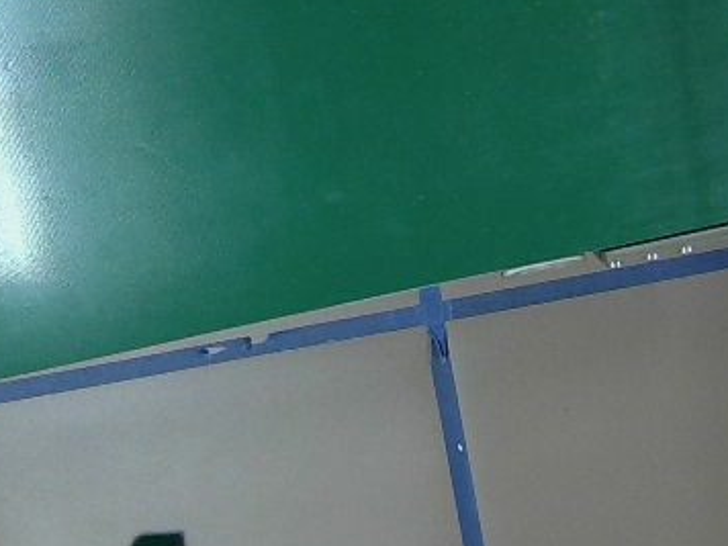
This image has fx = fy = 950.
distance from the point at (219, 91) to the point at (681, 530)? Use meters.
0.306 meters

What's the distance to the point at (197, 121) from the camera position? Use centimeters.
36.4 centimeters

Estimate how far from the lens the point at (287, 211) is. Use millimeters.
369 millimeters

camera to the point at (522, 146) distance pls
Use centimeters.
35.9 centimeters

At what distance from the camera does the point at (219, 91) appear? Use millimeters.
361 millimeters

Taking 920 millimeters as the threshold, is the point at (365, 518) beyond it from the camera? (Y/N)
N

